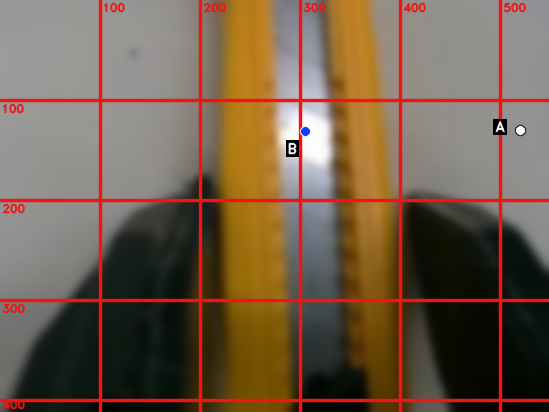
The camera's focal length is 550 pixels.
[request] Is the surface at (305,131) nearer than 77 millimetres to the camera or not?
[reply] nope
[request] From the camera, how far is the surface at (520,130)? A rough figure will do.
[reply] about 101 millimetres
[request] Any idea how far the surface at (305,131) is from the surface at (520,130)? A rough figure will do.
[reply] about 41 millimetres
